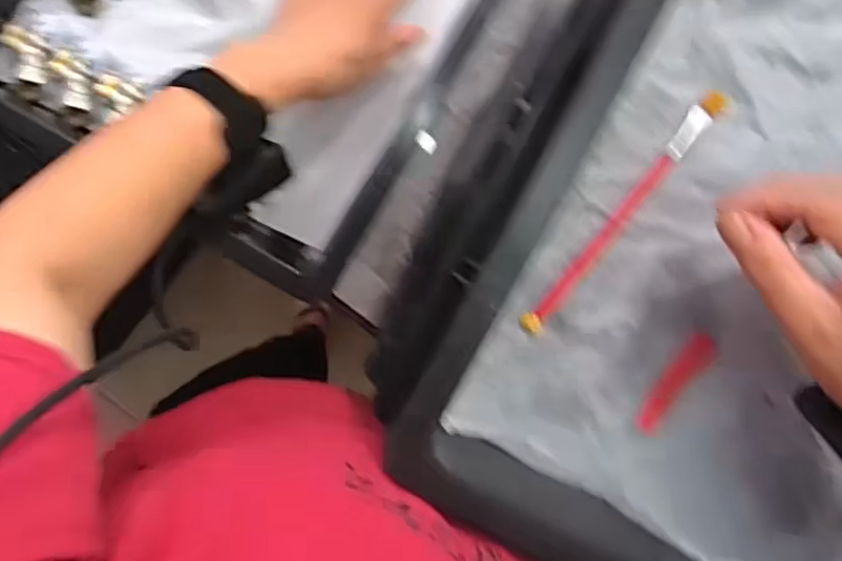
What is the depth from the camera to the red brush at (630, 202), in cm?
38.1
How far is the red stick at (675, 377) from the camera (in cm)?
38.3
